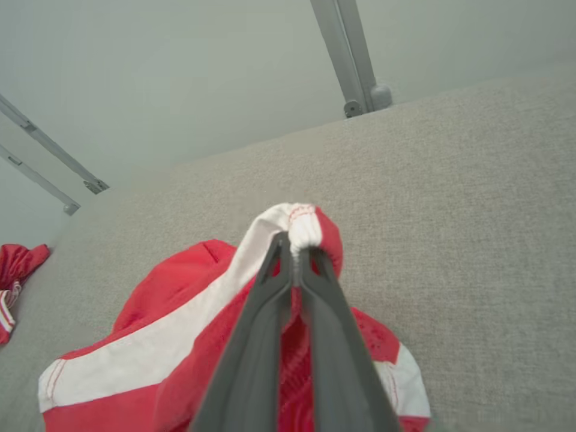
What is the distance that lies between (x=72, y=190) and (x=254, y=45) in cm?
86.1

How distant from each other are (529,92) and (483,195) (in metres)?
0.134

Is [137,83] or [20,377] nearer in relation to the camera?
[20,377]

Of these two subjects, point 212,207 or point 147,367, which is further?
point 212,207

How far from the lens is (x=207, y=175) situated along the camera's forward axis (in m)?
0.418

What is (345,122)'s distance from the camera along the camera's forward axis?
361 mm

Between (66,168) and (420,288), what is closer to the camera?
(420,288)

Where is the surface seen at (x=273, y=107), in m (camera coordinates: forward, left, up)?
(0.687, 0.032, 0.252)

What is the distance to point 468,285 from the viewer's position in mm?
176

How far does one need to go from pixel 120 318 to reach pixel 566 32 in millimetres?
731

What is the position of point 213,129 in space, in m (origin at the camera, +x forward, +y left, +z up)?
(0.777, 0.194, 0.228)

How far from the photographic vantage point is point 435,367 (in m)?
0.158

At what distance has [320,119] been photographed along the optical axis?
2.235 feet

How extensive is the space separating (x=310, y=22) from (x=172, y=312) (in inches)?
21.56

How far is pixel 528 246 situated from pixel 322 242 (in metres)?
0.154

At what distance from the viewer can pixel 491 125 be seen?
251 mm

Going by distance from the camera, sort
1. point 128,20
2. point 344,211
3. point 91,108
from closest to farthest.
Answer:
1. point 344,211
2. point 128,20
3. point 91,108

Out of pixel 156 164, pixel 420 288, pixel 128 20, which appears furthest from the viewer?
pixel 156 164

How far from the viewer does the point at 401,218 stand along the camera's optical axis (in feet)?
0.741

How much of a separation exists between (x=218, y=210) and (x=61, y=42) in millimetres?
694

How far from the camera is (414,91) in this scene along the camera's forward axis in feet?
1.955

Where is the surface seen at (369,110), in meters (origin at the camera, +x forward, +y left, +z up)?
(0.642, -0.177, 0.229)

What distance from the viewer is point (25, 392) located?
302 millimetres
